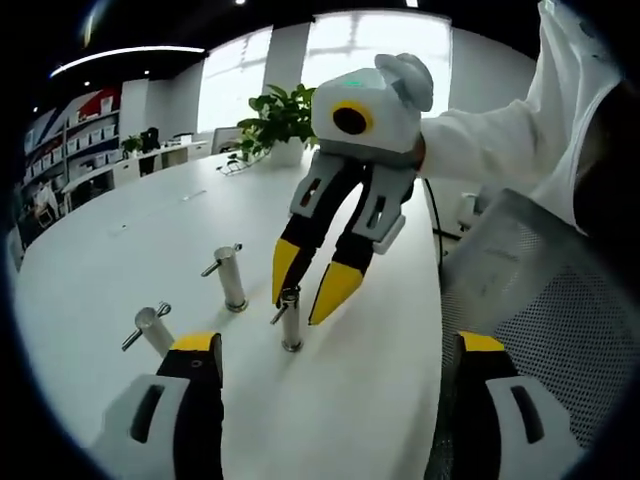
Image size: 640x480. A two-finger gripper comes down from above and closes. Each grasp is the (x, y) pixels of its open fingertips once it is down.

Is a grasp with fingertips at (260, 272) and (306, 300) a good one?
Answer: No

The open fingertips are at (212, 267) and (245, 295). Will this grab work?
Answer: Yes

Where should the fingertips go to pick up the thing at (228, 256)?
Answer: [[191, 292], [260, 270]]

